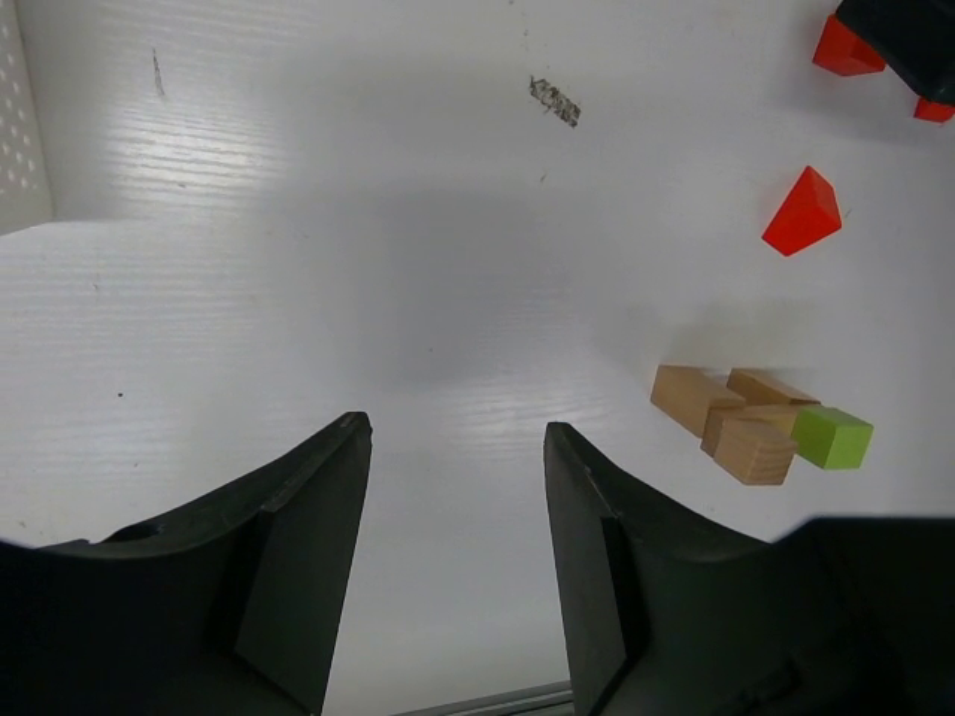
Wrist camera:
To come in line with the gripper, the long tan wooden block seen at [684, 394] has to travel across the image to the left.
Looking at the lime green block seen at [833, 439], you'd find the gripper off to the left in this shot.
